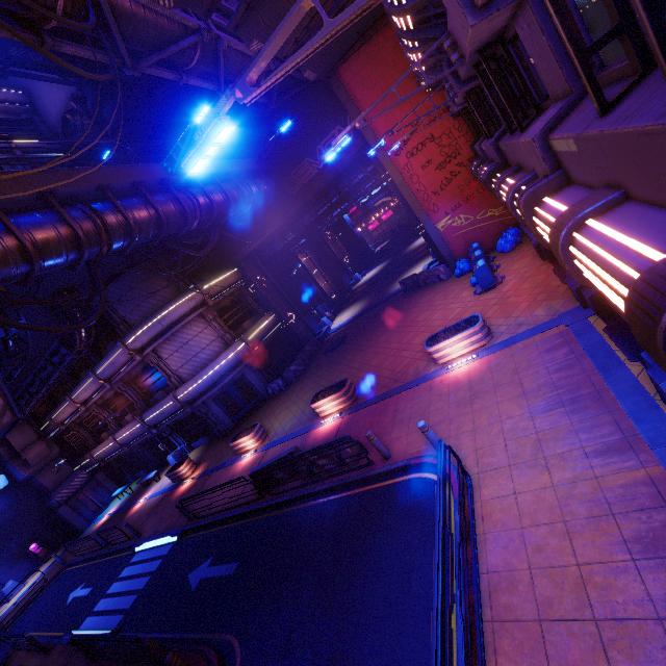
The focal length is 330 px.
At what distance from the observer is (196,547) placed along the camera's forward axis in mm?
13570

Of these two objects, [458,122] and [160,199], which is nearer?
[160,199]

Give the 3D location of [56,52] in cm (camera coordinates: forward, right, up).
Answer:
(1392, -1155, 1172)

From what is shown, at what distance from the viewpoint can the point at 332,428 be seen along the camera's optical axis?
45.8 feet

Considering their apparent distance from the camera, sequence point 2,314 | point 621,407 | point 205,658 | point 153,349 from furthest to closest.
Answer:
point 153,349
point 2,314
point 205,658
point 621,407

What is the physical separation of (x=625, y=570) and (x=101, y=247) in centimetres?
1498

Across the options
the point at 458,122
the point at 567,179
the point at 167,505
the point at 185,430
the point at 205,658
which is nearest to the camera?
the point at 567,179

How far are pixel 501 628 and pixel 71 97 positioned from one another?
3873cm

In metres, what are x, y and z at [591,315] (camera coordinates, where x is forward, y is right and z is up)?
(9.29, 7.21, 0.48)

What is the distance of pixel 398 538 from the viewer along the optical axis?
772 centimetres

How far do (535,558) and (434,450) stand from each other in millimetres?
3626

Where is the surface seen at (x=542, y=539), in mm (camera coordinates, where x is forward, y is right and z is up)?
(5621, 3540, -3487)

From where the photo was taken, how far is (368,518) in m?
8.80

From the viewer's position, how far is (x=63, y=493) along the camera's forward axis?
28562 millimetres

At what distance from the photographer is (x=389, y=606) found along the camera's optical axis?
6578 millimetres

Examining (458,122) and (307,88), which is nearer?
(458,122)

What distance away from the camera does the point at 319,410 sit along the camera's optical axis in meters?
15.2

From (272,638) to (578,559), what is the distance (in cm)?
683

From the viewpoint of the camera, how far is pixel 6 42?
40.7 feet

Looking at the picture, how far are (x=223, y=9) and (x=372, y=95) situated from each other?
7.44 m

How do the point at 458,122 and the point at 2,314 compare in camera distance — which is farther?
the point at 458,122

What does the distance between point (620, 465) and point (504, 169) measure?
283 inches

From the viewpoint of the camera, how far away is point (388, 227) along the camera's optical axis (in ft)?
233
